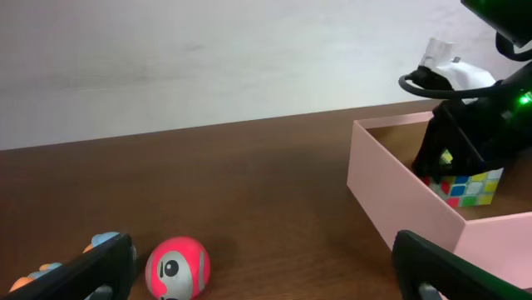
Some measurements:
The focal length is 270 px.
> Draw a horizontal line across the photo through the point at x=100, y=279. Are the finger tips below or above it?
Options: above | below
above
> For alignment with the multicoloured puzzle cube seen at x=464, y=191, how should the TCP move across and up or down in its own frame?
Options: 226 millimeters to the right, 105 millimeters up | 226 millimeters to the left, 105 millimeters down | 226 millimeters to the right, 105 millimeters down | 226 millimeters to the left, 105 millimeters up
226 millimeters to the right, 105 millimeters down
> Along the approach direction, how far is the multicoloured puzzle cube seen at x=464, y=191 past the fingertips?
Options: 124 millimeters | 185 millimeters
185 millimeters
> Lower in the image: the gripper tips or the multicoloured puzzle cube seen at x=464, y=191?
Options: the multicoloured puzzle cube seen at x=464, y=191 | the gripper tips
the gripper tips
